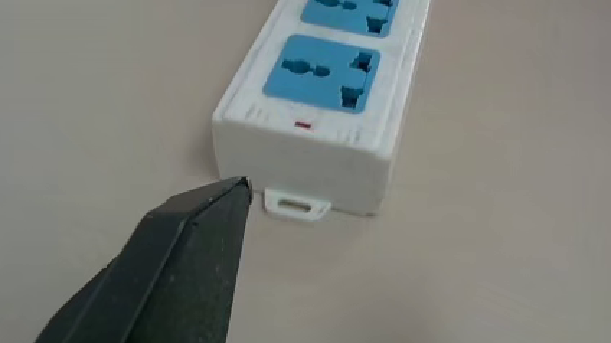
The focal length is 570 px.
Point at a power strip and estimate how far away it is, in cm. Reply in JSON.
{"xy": [311, 110], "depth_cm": 18.0}
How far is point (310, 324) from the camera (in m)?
0.163
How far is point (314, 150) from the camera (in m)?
0.177
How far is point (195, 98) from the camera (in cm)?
21.6
